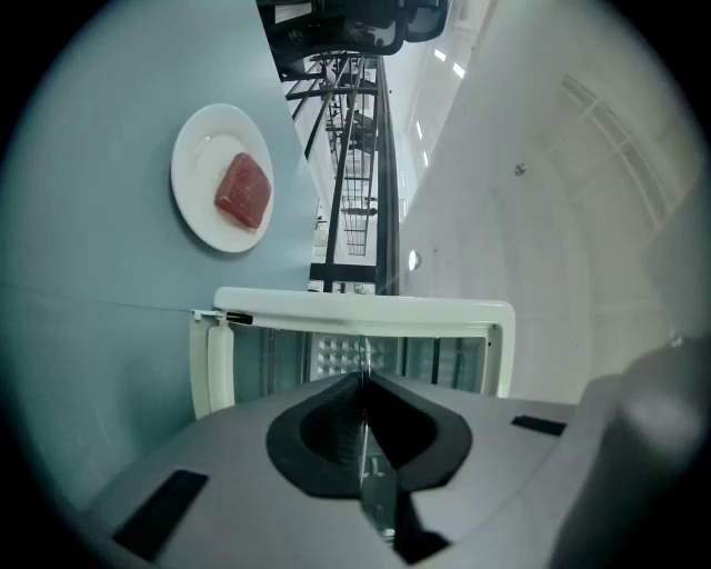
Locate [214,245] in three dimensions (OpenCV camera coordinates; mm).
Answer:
(-126, -39, 119)

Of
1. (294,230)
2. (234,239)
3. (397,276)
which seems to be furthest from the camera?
(397,276)

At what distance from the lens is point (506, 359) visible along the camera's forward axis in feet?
0.323

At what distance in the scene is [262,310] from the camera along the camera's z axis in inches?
4.28

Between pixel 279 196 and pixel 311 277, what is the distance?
0.337 meters

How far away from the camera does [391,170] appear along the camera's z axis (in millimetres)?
579

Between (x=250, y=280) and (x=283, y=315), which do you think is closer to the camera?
(x=283, y=315)

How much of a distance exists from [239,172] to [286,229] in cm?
15.4

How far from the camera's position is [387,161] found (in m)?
0.585

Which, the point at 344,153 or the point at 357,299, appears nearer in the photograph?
the point at 357,299

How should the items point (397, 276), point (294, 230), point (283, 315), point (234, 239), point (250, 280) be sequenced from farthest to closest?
point (397, 276), point (294, 230), point (250, 280), point (234, 239), point (283, 315)

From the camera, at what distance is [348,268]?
1.839ft

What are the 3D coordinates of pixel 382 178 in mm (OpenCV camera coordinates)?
(96, -435, 584)

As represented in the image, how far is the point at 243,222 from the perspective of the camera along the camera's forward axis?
0.152 metres

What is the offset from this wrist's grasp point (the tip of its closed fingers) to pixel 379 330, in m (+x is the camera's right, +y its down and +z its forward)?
(0.006, -0.025, 0.001)

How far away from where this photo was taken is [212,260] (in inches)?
4.96

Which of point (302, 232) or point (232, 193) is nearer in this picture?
point (232, 193)

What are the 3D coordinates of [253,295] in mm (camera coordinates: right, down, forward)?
(-76, 4, 110)

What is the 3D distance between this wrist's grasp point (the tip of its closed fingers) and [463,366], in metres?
0.087

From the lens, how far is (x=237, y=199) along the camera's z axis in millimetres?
125

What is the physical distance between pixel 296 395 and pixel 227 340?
8.9cm

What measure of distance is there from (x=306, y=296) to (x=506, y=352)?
0.155 m

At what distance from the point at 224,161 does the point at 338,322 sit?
183 mm

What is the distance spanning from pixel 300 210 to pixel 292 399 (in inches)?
13.80

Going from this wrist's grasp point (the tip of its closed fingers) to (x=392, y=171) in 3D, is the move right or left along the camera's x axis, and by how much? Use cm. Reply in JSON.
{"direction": "right", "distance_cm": 12.9}

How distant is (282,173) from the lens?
0.229 m
